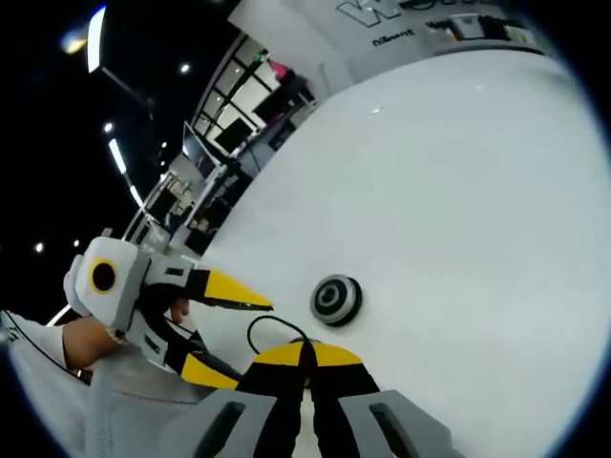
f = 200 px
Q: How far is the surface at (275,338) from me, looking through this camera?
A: 193 mm
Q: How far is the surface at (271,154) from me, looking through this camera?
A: 1997 mm
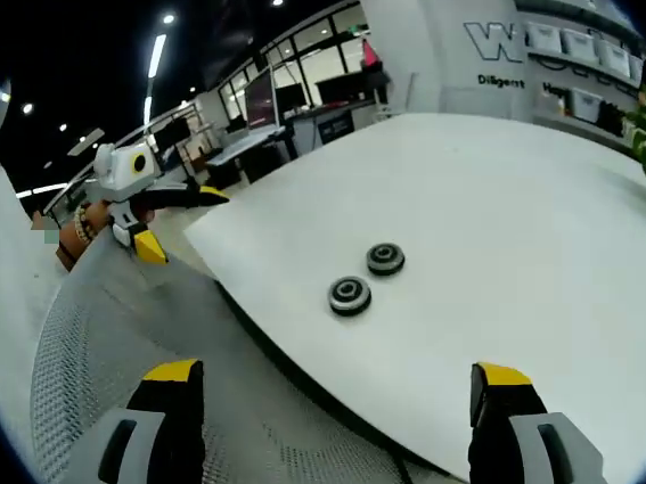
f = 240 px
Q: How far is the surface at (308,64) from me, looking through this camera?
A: 3143 mm
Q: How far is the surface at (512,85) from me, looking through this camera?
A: 1396 mm
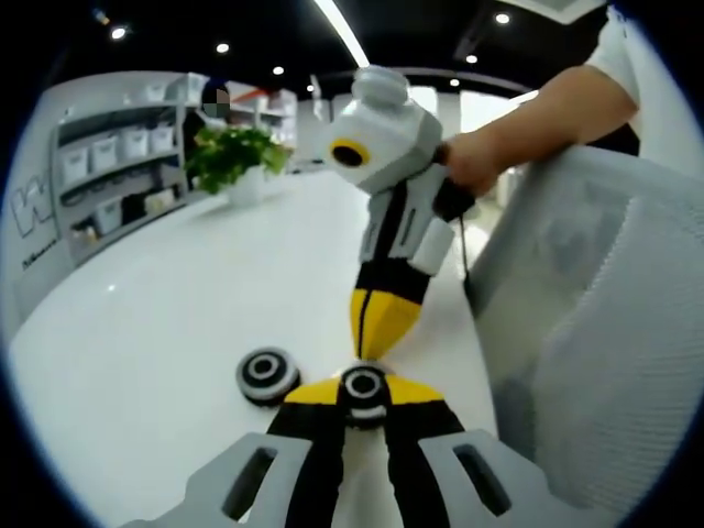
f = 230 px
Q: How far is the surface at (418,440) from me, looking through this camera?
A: 60 mm
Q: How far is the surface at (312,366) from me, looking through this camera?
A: 155 mm
